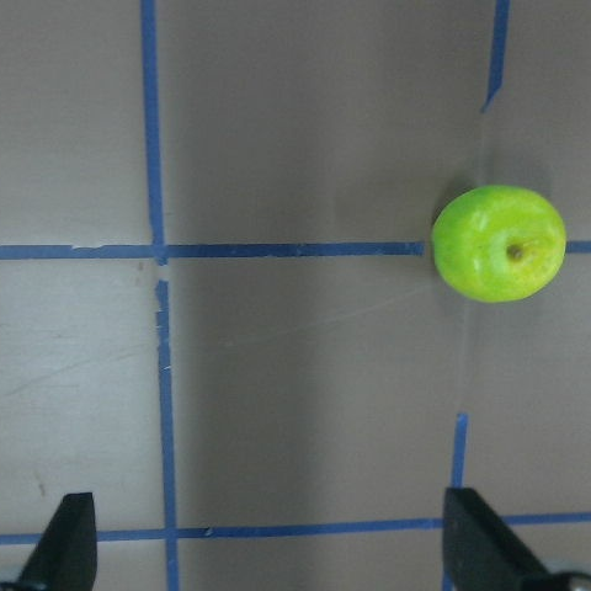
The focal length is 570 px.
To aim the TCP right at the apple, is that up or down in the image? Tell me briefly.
Looks like up.

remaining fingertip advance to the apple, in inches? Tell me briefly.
About 8.6 inches along the axis.

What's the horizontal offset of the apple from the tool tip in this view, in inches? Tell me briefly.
Best guess: 6.5 inches right.

